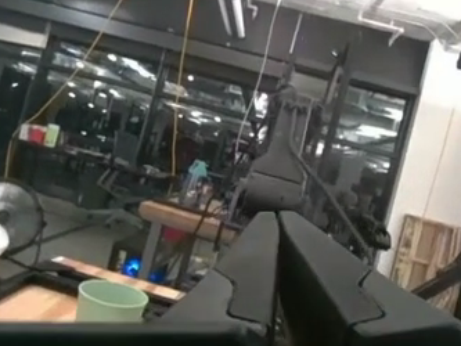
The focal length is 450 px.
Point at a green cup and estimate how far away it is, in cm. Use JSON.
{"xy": [98, 309], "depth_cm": 49.2}
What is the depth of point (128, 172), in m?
4.12
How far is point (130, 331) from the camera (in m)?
0.03
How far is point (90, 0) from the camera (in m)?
4.73
